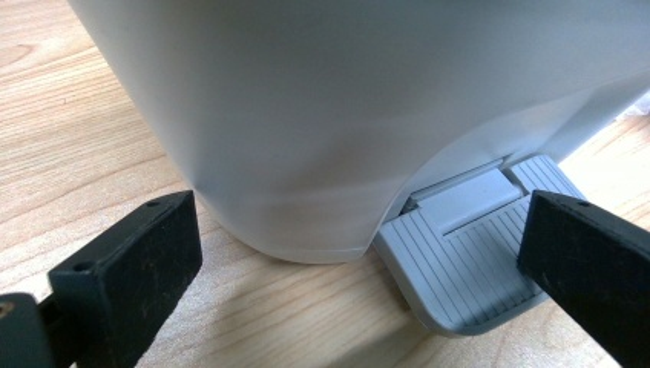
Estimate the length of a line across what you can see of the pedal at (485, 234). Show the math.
Actual size ≈ 3.8 cm
Edge pixels: (455, 178), (526, 309)
Size in pixels = √((526 - 455)² + (309 - 178)²) = 149 px
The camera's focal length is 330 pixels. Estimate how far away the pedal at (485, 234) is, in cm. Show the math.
Distance = focal length × actual size / size in pixels = 330 × 3.8 / 149 = 8.4 cm
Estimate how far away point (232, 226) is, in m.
0.093
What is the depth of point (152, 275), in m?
0.066
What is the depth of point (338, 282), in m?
0.114
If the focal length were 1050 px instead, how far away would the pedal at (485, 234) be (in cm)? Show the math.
Distance = focal length × actual size / size in pixels = 1050 × 3.8 / 149 = 26.8 cm
